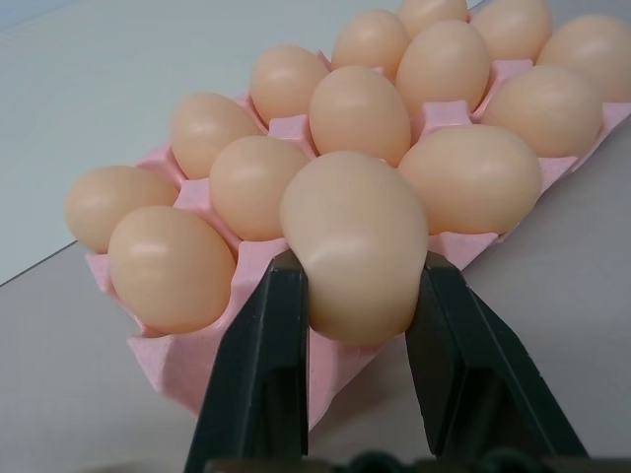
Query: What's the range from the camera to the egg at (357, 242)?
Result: 3.2 inches
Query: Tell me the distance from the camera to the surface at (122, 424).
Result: 5.3 inches
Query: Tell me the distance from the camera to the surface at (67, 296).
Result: 6.8 inches
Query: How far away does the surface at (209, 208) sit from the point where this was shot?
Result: 5.5 inches
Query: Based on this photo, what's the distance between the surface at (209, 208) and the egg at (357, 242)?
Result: 2.9 inches
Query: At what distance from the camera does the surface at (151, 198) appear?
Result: 5.7 inches
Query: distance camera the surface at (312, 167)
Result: 4.2 inches
